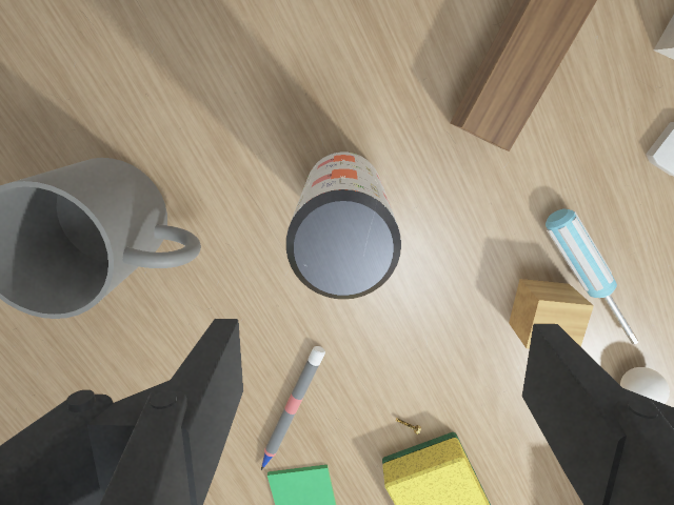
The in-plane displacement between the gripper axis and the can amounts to 11 millimeters to the left and 7 millimeters up.
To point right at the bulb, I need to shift 218 millimeters to the right and 146 millimeters down.
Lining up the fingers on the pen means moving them 53 millimeters to the left and 179 millimeters down.
